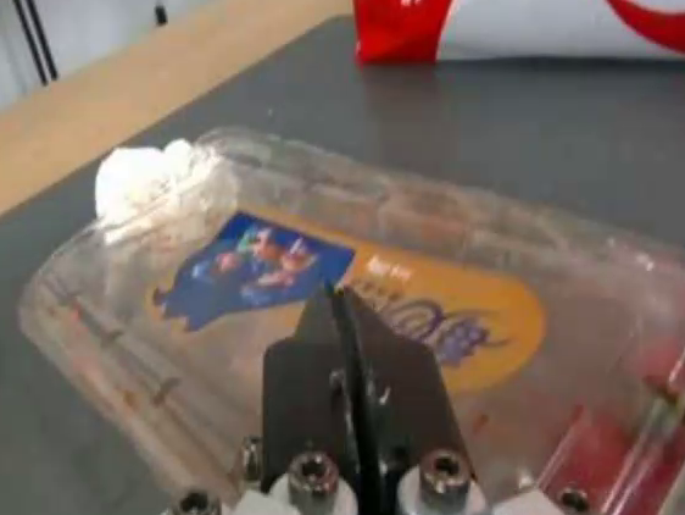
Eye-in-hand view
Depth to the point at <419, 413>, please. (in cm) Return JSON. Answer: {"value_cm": 10.7}
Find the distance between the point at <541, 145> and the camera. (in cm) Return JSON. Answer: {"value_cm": 27.4}
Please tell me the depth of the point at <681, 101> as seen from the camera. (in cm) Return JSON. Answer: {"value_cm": 27.7}
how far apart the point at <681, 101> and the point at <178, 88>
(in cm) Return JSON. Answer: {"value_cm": 34.4}
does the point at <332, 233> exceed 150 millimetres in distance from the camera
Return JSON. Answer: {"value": true}
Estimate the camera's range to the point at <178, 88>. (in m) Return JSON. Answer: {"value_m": 0.473}
